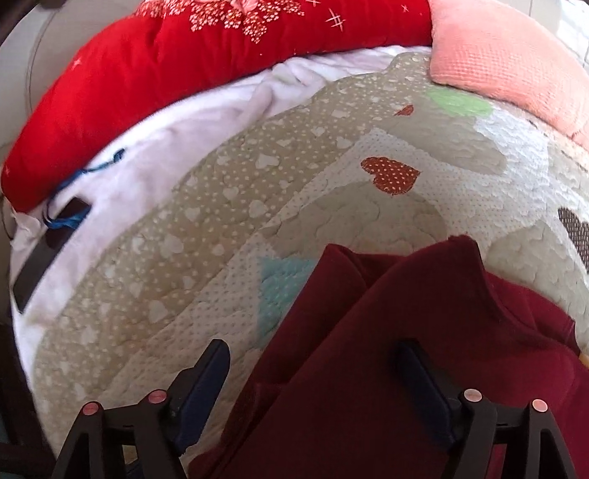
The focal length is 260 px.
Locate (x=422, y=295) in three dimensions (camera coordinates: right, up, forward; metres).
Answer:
(0.054, -0.023, 0.098)

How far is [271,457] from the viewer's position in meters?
0.08

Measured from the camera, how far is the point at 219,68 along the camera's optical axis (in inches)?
10.92

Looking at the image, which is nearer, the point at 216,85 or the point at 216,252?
the point at 216,252

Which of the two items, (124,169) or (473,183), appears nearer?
(473,183)

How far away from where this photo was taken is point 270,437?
8.3 centimetres

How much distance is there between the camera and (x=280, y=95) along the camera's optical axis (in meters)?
0.27

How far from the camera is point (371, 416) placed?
0.09 m

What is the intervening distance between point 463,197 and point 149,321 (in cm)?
23.8

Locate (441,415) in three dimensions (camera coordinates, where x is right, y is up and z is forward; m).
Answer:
(0.043, -0.051, 0.054)

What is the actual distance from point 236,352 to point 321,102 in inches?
9.58

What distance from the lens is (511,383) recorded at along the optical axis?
8.1 centimetres

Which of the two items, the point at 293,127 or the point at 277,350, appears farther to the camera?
the point at 293,127

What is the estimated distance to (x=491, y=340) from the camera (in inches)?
3.70

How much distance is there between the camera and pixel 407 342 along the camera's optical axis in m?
0.09

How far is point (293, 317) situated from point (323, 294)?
18 mm

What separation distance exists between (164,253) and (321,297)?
11.5cm

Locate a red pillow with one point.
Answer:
(183, 63)
